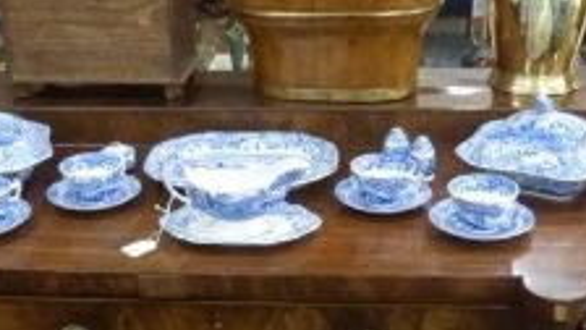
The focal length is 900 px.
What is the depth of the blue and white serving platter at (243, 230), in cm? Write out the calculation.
Opposite edges: (161, 227), (321, 224)
Actual span ≈ 16.9 cm
Span in the image = √((321 − 161)² + (227 − 224)²) = 160 px
Distance = focal length × actual span ÷ span in the image = 900 × 16.9 ÷ 160 = 95.1 cm
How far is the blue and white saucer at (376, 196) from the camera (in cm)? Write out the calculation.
Opposite edges: (333, 193), (431, 199)
Actual span ≈ 10.9 cm
Span in the image = √((431 − 333)² + (199 − 193)²) = 98 px
Distance = focal length × actual span ÷ span in the image = 900 × 10.9 ÷ 98 = 100.1 cm
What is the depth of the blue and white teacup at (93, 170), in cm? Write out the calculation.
Opposite edges: (60, 178), (136, 156)
Actual span ≈ 8.9 cm
Span in the image = √((136 − 60)² + (178 − 156)²) = 79 px
Distance = focal length × actual span ÷ span in the image = 900 × 8.9 ÷ 79 = 101.4 cm
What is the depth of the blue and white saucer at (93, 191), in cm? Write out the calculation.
Opposite edges: (45, 198), (141, 190)
Actual span ≈ 11.0 cm
Span in the image = √((141 − 45)² + (198 − 190)²) = 96 px
Distance = focal length × actual span ÷ span in the image = 900 × 11.0 ÷ 96 = 103.1 cm
